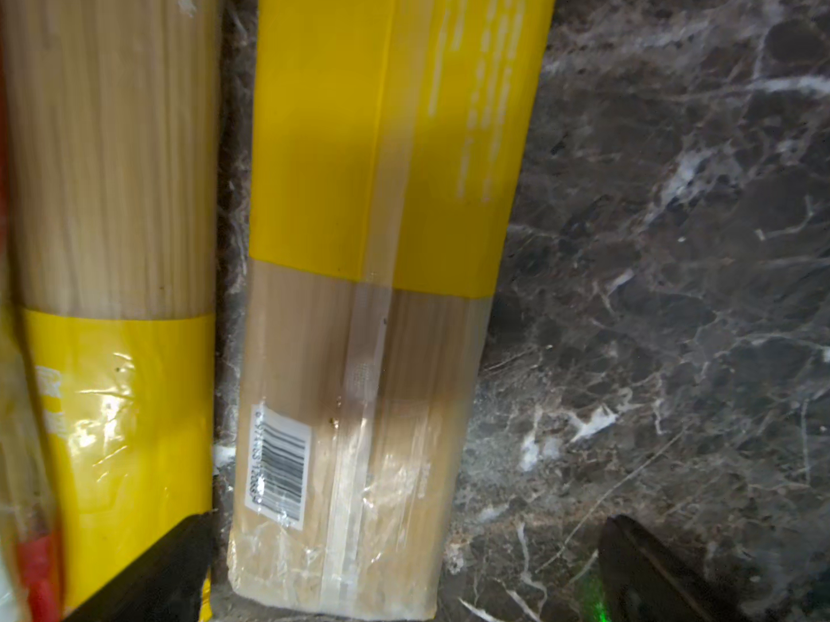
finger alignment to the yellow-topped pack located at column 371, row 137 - Left: 8 mm, up: 80 mm
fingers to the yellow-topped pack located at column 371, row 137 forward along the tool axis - 56 mm
